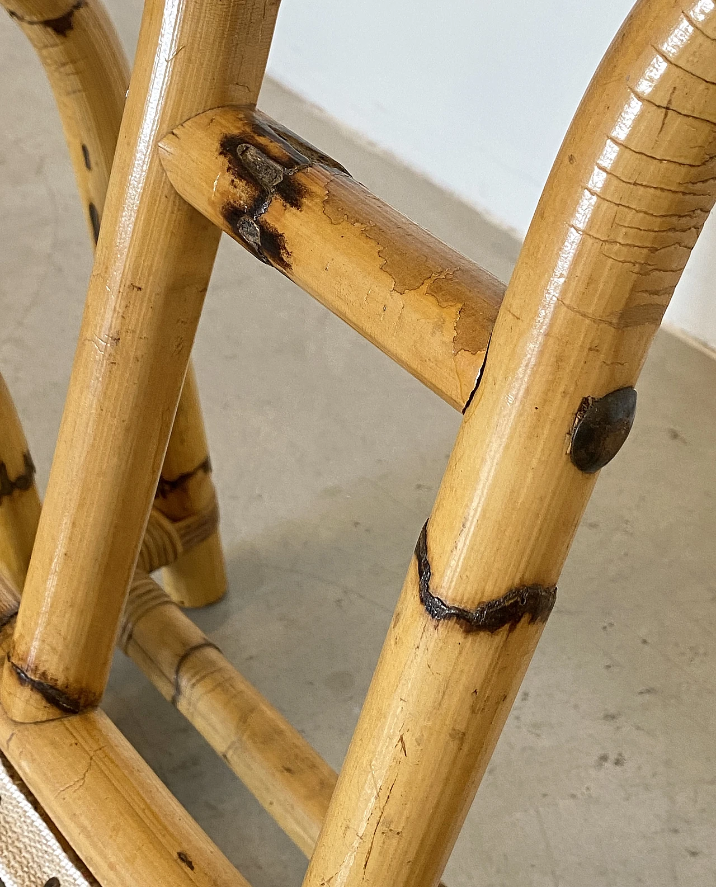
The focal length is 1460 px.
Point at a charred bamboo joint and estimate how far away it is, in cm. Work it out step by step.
Pixel: (267, 183)
Opposite edges: (260, 259), (272, 122)
Span in pixels = sqrt((272 - 260)^2 + (259 - 122)^2) = 138 px
Real span: about 3.8 cm
Depth = focal length * real span / span in pixels = 1460 * 3.8 / 138 = 40.2 cm
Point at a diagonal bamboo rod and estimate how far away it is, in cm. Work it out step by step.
Pixel: (338, 243)
Opposite edges: (181, 126), (484, 352)
Span in pixels = sqrt((484 - 181)^2 + (352 - 126)^2) = 378 px
Real span: about 10.1 cm
Depth = focal length * real span / span in pixels = 1460 * 10.1 / 378 = 39.0 cm
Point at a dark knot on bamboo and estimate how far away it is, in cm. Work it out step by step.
Pixel: (602, 428)
Opposite edges: (578, 467), (626, 387)
Span in pixels = sqrt((626 - 578)^2 + (467 - 387)^2) = 93 px
Real span: about 2.2 cm
Depth = focal length * real span / span in pixels = 1460 * 2.2 / 93 = 34.5 cm
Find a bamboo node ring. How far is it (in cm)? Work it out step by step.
Pixel: (486, 609)
Opposite edges: (420, 584), (546, 617)
Span in pixels = sqrt((546 - 420)^2 + (617 - 584)^2) = 130 px
Real span: about 3.3 cm
Depth = focal length * real span / span in pixels = 1460 * 3.3 / 130 = 37.1 cm
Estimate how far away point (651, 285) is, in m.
0.333
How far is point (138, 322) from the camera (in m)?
0.456
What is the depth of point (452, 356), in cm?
36.4
